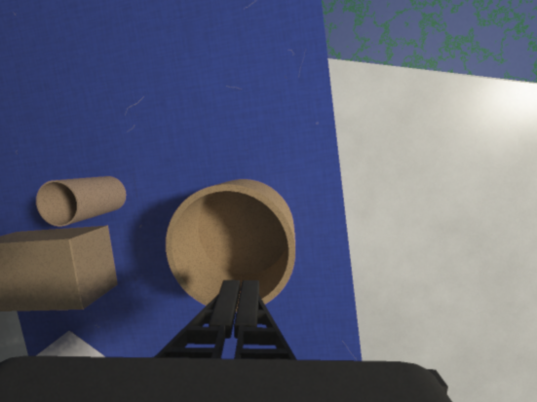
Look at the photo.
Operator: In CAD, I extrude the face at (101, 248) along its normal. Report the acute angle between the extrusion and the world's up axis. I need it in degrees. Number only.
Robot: 90
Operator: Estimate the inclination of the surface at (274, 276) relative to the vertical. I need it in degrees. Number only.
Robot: 1
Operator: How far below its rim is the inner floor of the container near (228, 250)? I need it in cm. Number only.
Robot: 4.6
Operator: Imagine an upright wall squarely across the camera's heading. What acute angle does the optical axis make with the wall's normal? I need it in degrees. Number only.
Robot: 78
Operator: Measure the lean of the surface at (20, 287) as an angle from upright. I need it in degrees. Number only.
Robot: 90
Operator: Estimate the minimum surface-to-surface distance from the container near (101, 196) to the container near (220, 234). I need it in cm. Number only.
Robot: 7.1
